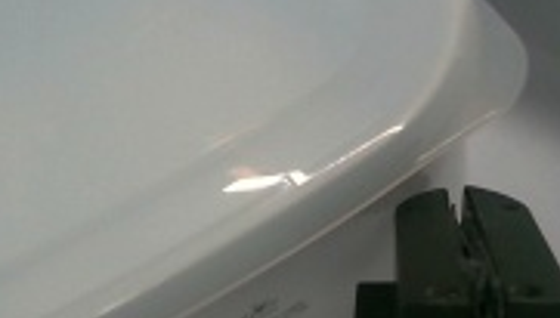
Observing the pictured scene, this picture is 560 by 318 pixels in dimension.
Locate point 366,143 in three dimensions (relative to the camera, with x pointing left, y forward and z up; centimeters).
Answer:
(-1.3, 9.7, 0.2)

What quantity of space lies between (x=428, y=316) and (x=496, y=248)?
16 millimetres

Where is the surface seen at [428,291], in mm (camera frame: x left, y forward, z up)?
(-18, 78, -16)

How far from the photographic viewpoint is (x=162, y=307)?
0.095 meters

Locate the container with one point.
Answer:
(85, 100)

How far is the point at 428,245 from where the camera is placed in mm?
90

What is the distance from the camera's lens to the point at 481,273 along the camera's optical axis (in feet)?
0.272

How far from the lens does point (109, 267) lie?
3.82 inches

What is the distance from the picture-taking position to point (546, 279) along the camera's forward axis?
0.077m

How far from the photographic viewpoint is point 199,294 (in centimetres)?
9.6

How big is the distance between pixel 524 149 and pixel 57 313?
0.345 ft

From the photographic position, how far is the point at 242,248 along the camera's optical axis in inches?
3.75

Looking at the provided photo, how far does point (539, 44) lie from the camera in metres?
0.164
